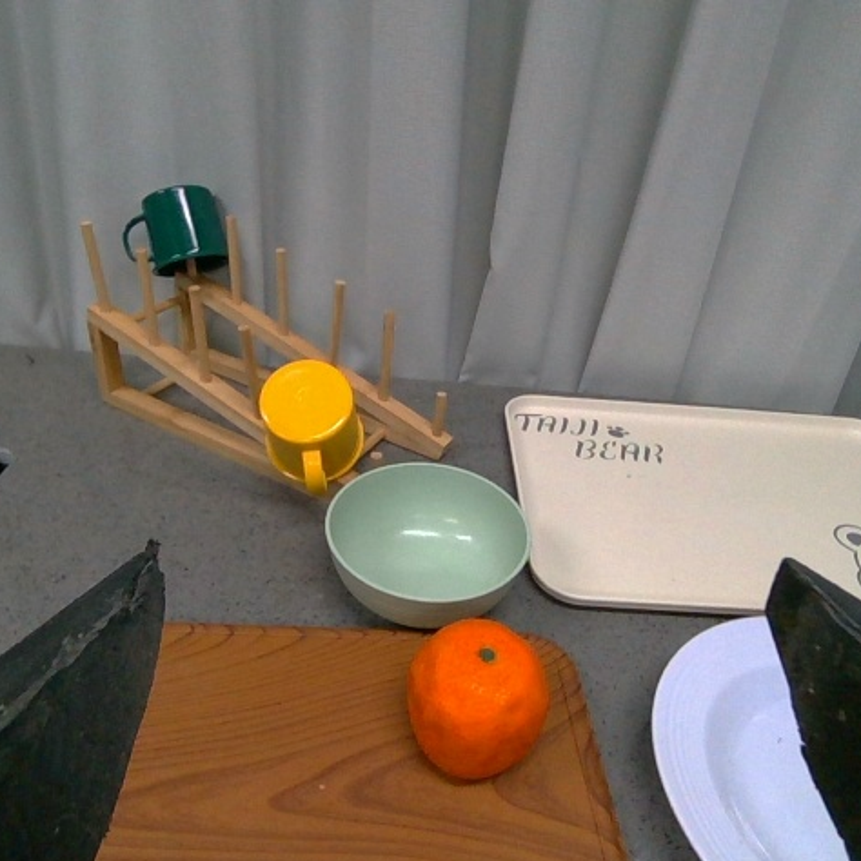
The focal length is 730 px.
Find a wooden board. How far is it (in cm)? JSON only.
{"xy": [278, 758], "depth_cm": 38.7}
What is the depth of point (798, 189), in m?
0.630
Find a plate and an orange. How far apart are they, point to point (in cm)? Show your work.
Plate: pixel (747, 803), depth ≈ 38.0 cm
Orange: pixel (476, 685), depth ≈ 35.4 cm
Gap across the image ≈ 16.3 cm
Depth gap = 38.0 - 35.4 = 2.6 cm
Total distance = √(gap across the image² + depth gap²) = √(16.3² + 2.6²) = 16.5 cm
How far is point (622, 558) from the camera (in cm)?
55.2
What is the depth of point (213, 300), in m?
0.700
